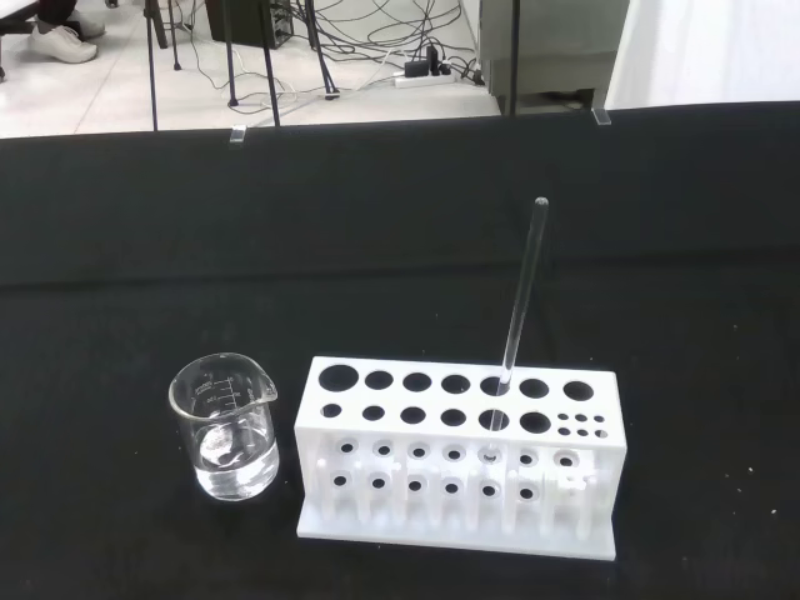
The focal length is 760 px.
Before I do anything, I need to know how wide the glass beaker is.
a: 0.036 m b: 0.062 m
b: 0.062 m
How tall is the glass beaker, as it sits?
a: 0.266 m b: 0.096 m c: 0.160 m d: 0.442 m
b: 0.096 m
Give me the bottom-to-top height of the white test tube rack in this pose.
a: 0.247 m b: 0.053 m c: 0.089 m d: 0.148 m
c: 0.089 m
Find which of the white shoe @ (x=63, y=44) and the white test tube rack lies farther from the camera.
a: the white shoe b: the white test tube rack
a: the white shoe
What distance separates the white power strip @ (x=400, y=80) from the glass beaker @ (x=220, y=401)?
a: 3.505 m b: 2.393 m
b: 2.393 m
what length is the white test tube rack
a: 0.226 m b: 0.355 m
a: 0.226 m
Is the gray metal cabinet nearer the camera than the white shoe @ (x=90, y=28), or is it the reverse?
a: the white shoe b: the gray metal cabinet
b: the gray metal cabinet
